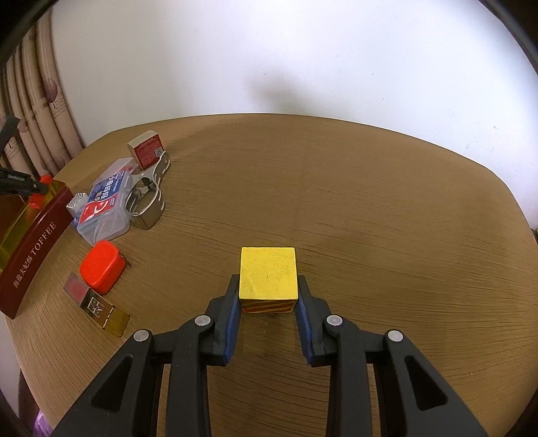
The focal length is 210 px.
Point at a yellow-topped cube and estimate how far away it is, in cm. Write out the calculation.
Position in the image: (268, 274)
Edges: (239, 280), (297, 280)
Span in the image = 297 - 239 = 58 px
Real span: about 2.9 cm
Depth = focal length * real span / span in the image = 210 * 2.9 / 58 = 10.5 cm
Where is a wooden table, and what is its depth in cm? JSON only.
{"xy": [370, 208], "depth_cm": 17.3}
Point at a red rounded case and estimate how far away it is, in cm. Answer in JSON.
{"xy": [102, 265], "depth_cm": 13.3}
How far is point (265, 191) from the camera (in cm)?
19.7
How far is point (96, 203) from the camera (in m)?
0.166
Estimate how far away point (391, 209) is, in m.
0.170
